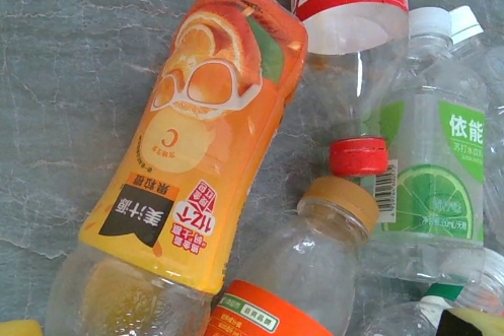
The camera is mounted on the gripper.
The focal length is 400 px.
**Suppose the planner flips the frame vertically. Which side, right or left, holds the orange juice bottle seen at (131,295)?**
left

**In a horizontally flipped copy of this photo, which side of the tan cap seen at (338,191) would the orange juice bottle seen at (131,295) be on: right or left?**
right

